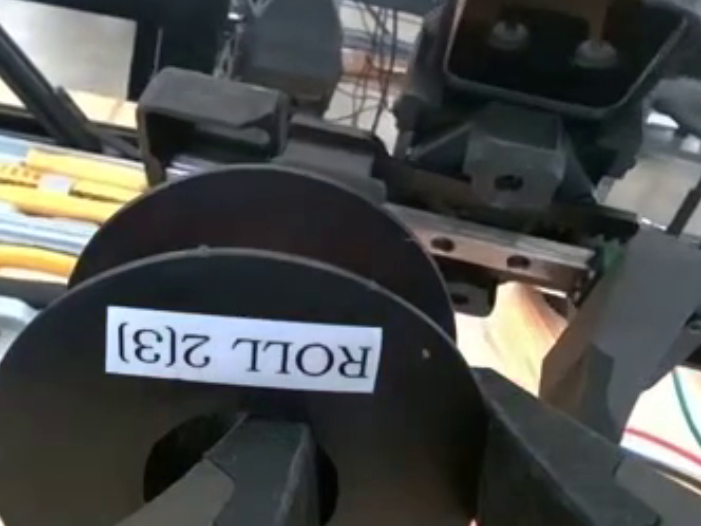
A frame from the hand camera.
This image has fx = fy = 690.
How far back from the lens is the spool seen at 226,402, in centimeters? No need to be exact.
9
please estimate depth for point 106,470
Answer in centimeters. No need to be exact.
9
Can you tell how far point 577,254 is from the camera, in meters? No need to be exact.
0.18
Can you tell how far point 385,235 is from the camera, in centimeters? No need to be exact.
11
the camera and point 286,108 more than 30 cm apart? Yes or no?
No
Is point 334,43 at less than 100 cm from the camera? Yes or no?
Yes
